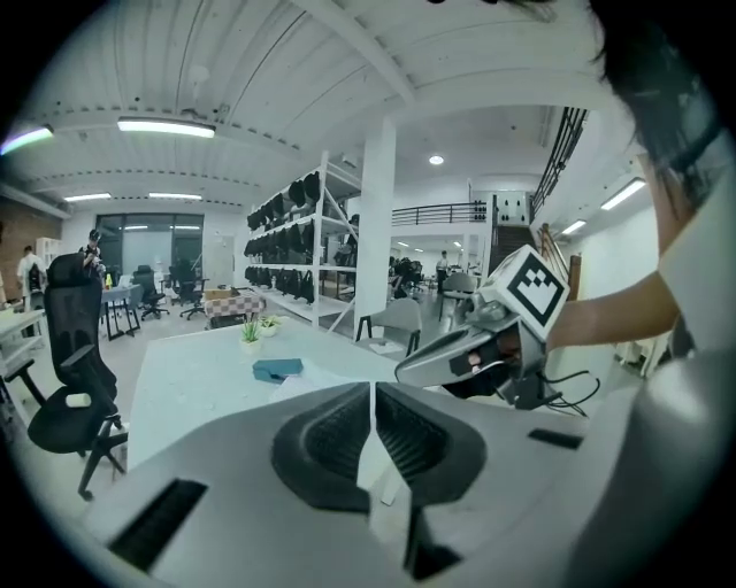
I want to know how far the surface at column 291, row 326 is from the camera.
Around 29.0 inches.
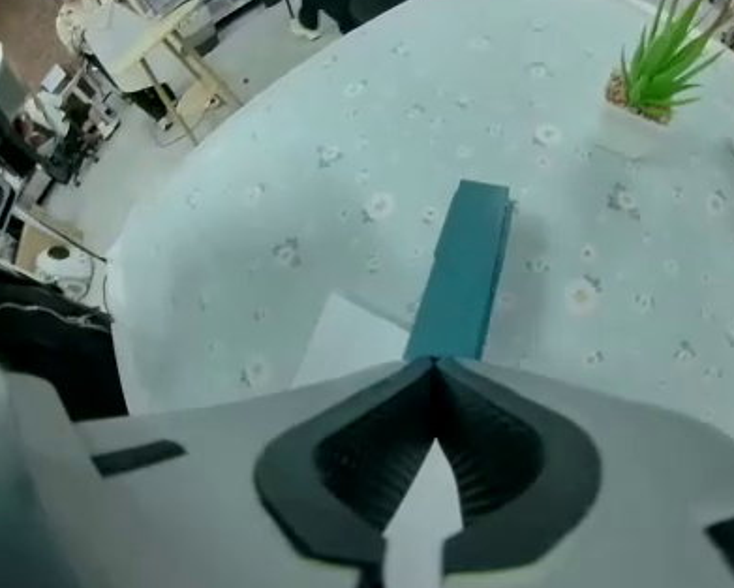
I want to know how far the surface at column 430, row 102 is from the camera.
Around 8.1 inches.
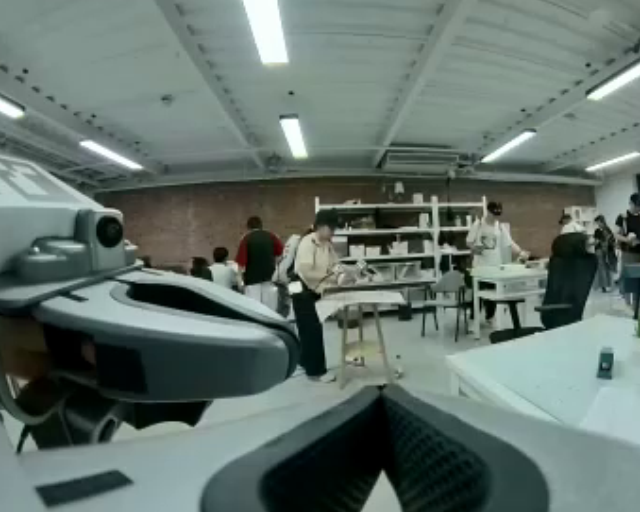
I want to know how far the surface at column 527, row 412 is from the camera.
Around 16.3 inches.
